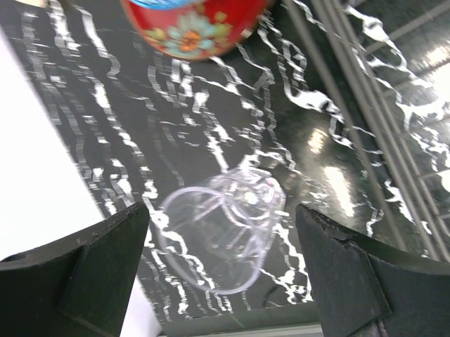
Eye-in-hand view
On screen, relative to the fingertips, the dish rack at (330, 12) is higher.
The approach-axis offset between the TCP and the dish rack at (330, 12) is 5.3 in.
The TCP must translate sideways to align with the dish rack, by 3.0 in to the right.
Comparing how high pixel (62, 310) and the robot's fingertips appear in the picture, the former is lower.
